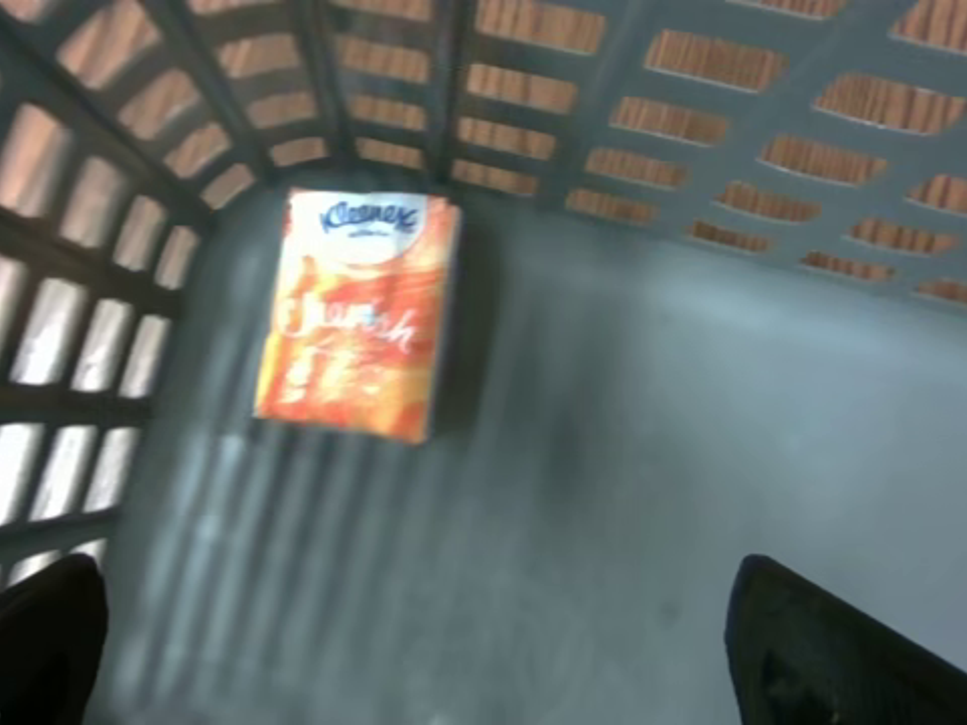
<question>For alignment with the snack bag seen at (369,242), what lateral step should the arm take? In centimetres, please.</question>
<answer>Left 1.1 cm</answer>
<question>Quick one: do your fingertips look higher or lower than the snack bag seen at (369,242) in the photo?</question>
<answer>Lower</answer>
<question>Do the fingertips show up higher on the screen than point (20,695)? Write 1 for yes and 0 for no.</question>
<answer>1</answer>
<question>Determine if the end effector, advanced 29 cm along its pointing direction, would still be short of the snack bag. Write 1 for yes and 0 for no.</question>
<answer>0</answer>
